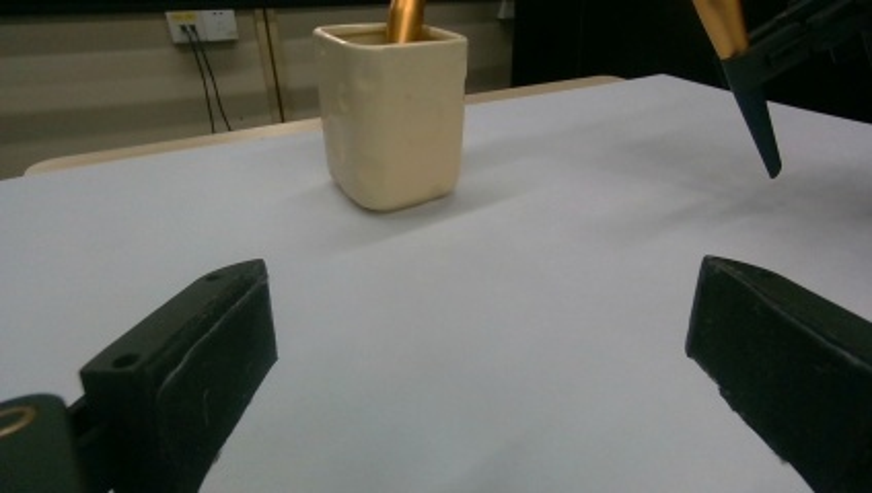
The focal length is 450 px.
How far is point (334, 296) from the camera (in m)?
0.237
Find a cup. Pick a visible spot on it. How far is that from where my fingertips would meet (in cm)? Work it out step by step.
Where the fingertips would meet: at (474, 276), depth ≈ 11.4 cm
Cup: at (391, 91), depth ≈ 26.0 cm
Forward = object depth − fingertip depth = 26.0 − 11.4 = 14.6 cm
Right of the fingertips ≈ -3.6 cm
Down from the fingertips ≈ -9.8 cm
Distance = √(forward² + right² + down²) = √(14.6² + (-3.6)² + (-9.8)²) = 17.9 cm
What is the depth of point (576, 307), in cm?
23.5
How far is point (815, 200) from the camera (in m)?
0.346
